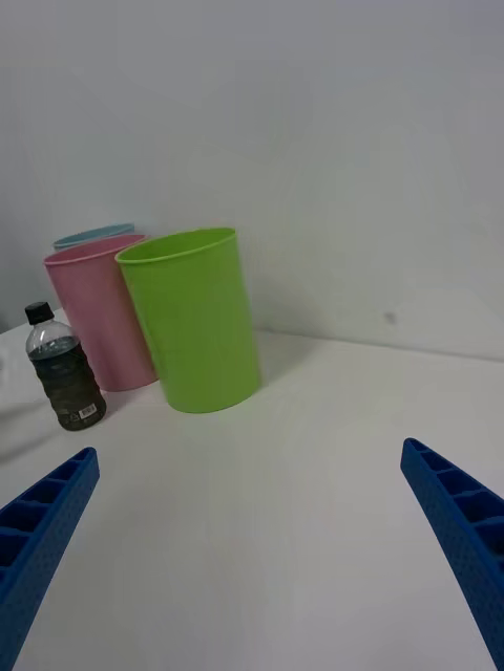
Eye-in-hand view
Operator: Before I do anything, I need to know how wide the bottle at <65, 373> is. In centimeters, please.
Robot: 6.5 cm
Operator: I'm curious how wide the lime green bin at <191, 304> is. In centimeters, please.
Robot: 13.9 cm
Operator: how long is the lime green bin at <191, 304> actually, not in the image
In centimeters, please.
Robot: 25.6 cm
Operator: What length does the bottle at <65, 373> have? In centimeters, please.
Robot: 18.7 cm
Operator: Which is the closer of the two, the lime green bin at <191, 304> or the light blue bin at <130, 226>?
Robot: The lime green bin
